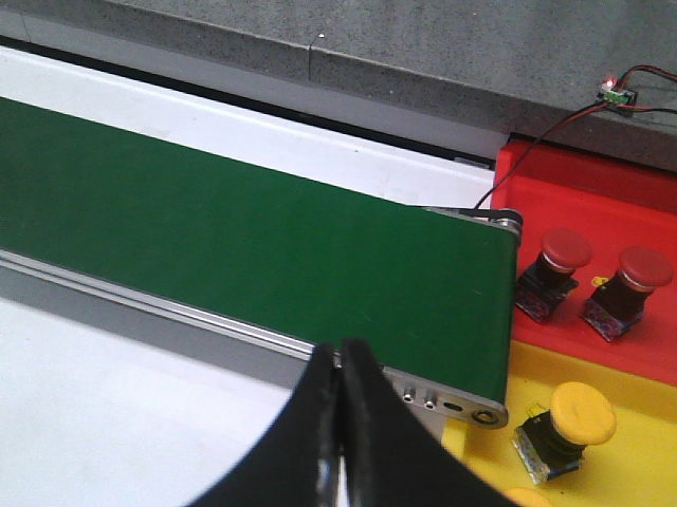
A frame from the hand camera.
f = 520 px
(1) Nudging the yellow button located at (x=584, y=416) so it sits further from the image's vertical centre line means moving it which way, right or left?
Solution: right
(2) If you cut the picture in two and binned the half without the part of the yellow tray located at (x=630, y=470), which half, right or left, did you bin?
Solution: left
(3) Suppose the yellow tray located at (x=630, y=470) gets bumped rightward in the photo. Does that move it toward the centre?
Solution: no
